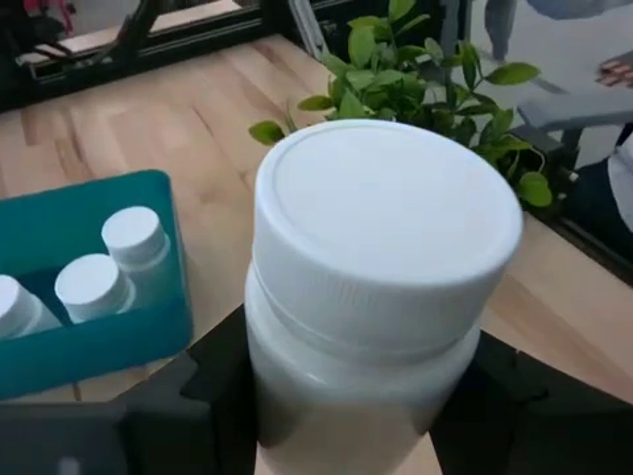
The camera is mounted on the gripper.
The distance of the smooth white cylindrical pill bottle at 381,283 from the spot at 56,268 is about 35.5 centimetres.
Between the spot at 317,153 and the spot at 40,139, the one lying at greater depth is the spot at 40,139.
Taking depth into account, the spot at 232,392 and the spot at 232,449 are 1.1 centimetres apart.
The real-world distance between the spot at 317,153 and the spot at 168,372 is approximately 4.1 centimetres.
